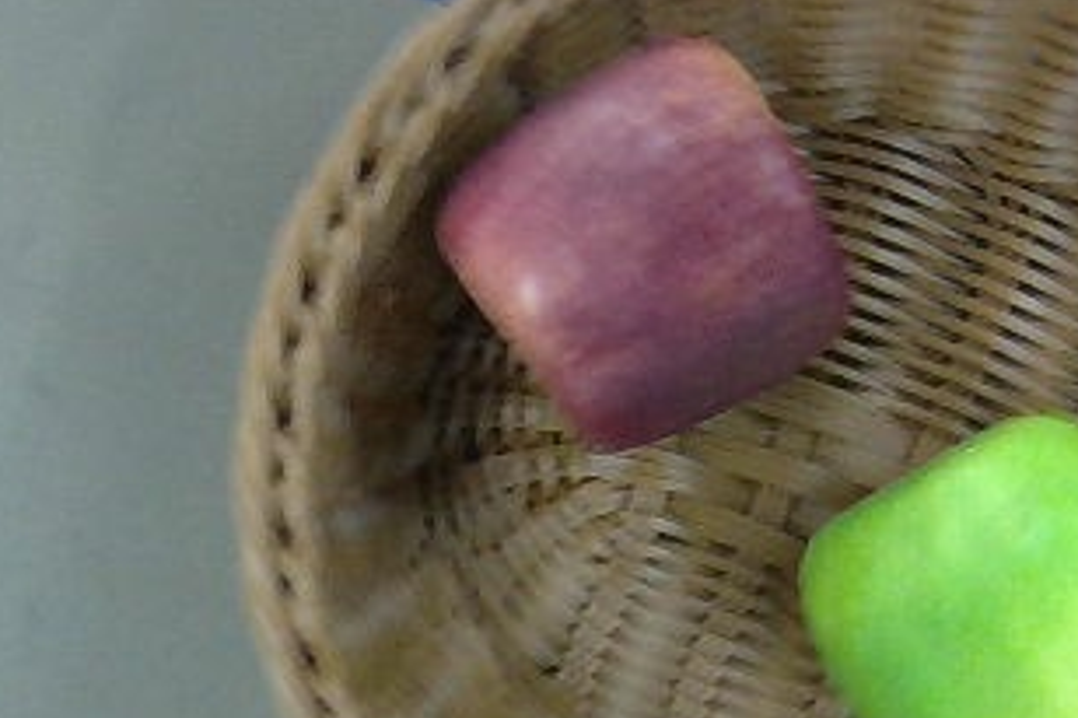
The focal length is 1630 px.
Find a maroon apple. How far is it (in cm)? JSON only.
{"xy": [642, 239], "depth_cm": 30.3}
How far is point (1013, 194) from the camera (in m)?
0.373
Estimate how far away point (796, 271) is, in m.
0.306
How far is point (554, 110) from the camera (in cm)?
31.6
